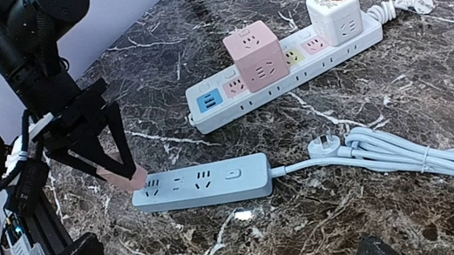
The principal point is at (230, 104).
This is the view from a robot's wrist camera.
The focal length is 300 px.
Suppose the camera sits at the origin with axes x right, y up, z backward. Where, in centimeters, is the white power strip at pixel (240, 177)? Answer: (1.2, -7.8, -31.2)
